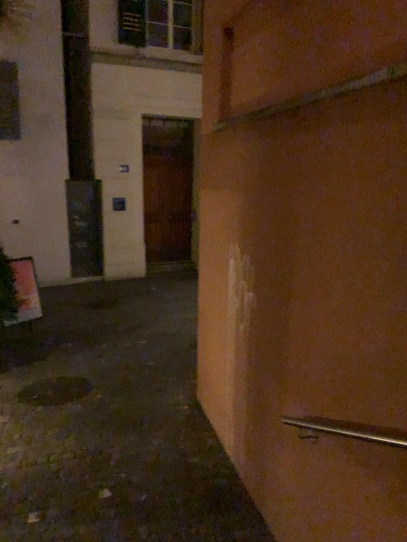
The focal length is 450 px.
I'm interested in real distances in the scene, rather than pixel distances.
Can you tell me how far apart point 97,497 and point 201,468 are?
76 centimetres

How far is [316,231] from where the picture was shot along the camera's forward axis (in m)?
2.08

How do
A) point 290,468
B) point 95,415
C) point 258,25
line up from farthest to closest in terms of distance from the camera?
point 95,415, point 258,25, point 290,468

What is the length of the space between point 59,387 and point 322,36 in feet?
13.0

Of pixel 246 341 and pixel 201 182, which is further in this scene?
pixel 201 182

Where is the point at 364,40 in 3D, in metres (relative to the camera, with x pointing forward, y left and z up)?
(1.85, -0.66, 0.92)

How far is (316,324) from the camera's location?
2.11m

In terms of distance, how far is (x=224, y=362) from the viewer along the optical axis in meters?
3.41

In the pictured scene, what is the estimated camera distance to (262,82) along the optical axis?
9.10 feet

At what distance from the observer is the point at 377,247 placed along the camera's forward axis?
1657 mm

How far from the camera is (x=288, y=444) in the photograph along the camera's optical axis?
2416 millimetres

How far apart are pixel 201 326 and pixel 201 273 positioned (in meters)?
0.47

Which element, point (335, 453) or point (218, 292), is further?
point (218, 292)

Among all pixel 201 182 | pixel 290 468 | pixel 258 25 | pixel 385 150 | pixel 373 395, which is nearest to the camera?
pixel 385 150

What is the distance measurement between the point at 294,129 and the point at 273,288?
0.86m

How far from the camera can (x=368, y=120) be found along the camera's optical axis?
5.52 ft

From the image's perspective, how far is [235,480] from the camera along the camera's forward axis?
3.18 m

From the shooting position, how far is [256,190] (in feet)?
8.84

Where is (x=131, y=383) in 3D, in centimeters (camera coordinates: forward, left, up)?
(469, 74, -123)

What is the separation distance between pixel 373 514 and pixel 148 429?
94.6 inches

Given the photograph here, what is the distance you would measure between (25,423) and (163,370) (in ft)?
5.10

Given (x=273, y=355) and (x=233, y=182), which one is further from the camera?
(x=233, y=182)

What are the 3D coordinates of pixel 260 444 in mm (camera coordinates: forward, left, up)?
(2768, -356, -1101)
